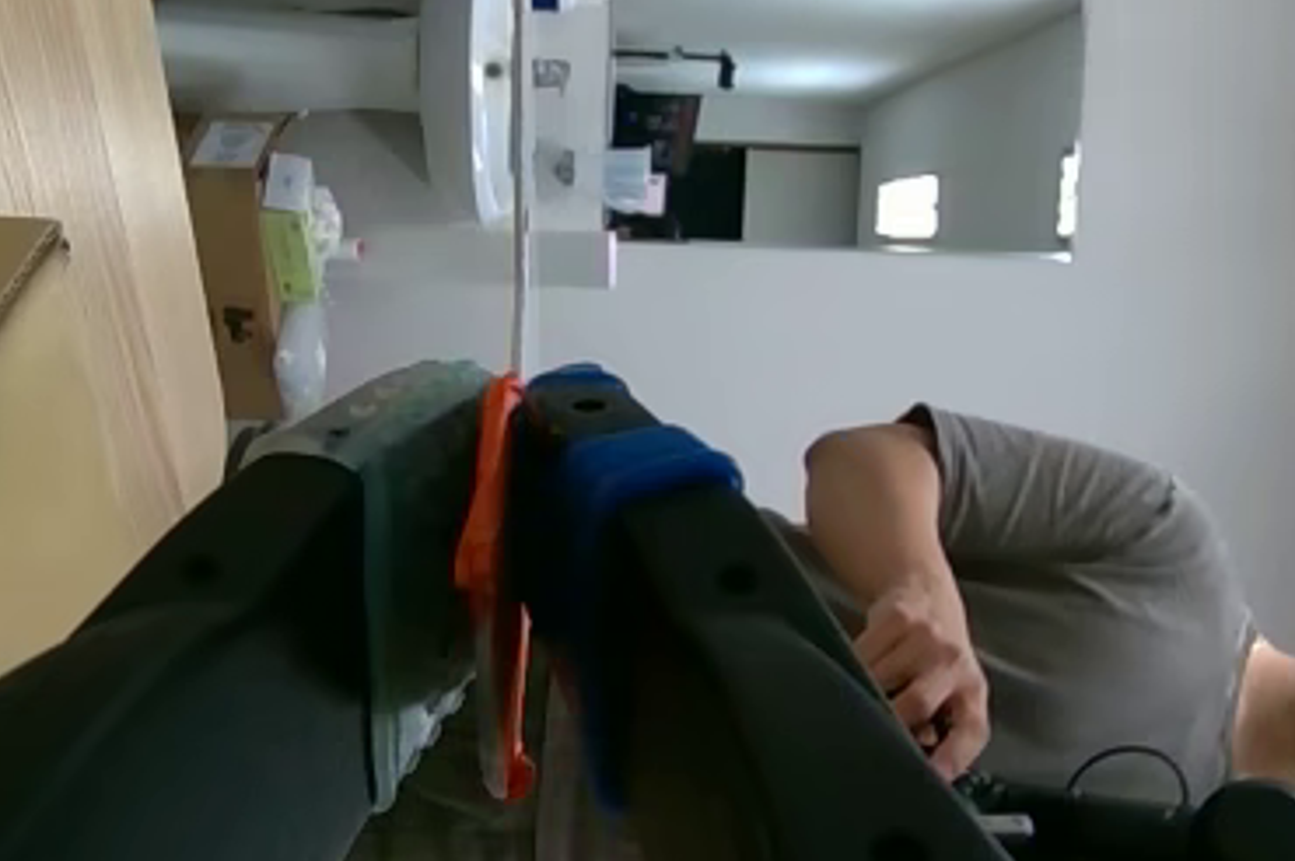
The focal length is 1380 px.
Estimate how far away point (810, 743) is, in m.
0.073
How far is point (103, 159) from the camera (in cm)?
48.1
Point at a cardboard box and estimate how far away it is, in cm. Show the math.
Position in the image: (222, 148)
Endpoints: (232, 117), (232, 418)
Apparent size = 418 - 117 = 301 px
Actual size ≈ 49.8 cm
Distance from the camera = focal length · actual size / apparent size = 1380 · 49.8 / 301 = 228.3 cm
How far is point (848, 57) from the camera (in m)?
2.600
